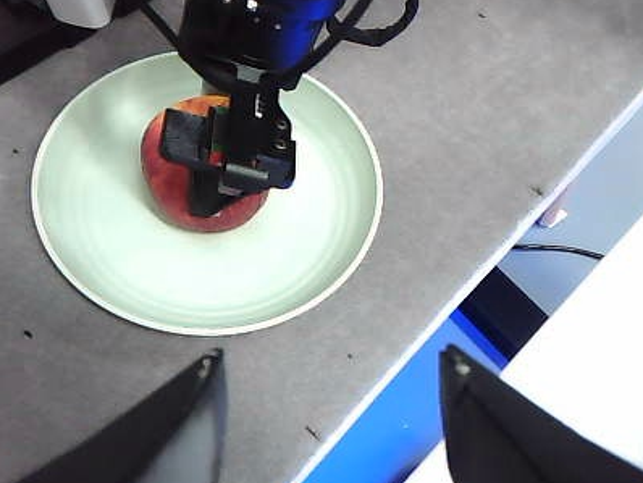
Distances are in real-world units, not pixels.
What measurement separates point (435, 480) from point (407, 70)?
277 millimetres

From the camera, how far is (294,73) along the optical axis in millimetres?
345

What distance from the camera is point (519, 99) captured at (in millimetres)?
512

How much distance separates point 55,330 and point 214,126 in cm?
14.1

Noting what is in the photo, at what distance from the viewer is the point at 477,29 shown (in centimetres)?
54.2

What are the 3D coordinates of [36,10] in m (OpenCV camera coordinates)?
(-0.188, -0.152, 0.485)

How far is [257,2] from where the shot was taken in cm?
30.3

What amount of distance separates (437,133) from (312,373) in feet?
0.623

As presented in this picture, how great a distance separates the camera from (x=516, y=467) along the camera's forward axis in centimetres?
9.3

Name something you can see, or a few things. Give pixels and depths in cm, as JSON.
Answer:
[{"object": "apple", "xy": [184, 181], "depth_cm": 39.2}, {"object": "green plate", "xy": [97, 256], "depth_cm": 41.1}]

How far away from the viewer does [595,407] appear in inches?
16.34

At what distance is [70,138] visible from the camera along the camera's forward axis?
43.5cm

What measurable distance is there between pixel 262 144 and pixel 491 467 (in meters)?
0.276

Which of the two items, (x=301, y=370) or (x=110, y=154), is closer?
(x=301, y=370)

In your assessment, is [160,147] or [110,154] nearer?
[160,147]

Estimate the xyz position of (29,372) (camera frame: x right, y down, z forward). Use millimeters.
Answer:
(-150, 67, 385)

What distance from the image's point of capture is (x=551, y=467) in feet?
0.286
